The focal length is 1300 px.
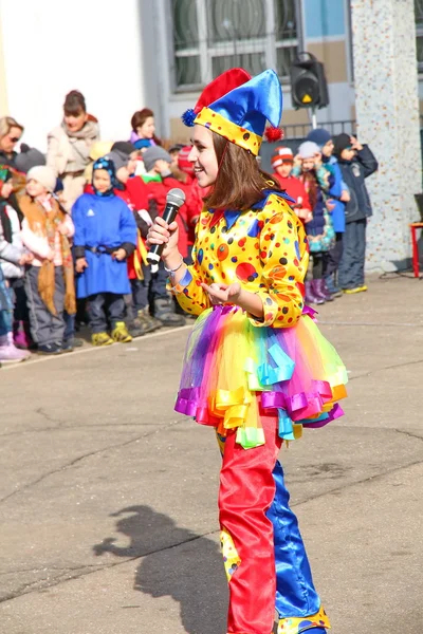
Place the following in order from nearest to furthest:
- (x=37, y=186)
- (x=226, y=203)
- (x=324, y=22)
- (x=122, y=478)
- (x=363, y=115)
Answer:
(x=226, y=203) < (x=122, y=478) < (x=37, y=186) < (x=363, y=115) < (x=324, y=22)

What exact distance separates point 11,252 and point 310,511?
5554mm

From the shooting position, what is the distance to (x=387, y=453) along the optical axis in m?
7.02

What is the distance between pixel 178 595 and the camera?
16.6 ft

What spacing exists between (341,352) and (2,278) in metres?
2.85

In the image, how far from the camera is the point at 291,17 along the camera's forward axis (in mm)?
24344

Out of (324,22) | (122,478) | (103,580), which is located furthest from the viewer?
(324,22)

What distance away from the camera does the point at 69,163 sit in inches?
517

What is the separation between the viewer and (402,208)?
16531 millimetres

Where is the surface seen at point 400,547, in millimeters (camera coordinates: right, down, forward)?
(782, 957, 5395)

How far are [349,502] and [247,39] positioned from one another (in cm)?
1963

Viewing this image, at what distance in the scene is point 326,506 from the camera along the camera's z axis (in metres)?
6.08

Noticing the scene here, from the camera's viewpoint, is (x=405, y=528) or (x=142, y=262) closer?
(x=405, y=528)

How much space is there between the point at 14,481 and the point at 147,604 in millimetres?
2238

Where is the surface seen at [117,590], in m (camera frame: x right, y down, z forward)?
(-0.37, 1.08, 5.16)

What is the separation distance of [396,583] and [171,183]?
813 centimetres

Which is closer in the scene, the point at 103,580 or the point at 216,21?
the point at 103,580

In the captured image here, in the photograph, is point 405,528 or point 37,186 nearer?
point 405,528

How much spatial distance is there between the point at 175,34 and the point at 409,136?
374 inches

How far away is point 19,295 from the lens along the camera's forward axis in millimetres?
11602

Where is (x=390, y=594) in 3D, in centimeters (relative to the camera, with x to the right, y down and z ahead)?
(67, 103, 486)

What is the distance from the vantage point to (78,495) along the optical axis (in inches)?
263

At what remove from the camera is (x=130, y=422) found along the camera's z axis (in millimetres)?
8312
